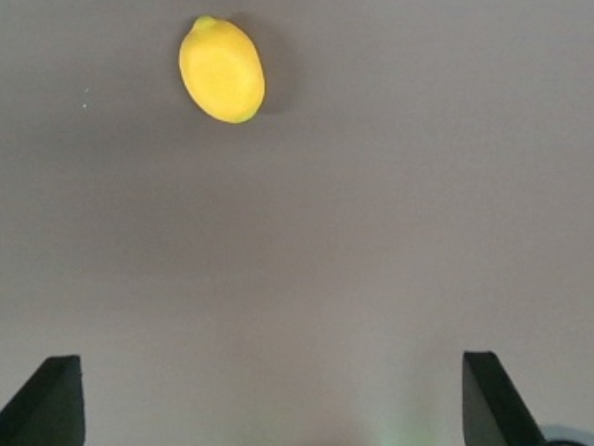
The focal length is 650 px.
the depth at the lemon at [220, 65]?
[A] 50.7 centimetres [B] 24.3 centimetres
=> A
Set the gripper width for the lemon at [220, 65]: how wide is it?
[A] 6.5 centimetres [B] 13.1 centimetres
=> A
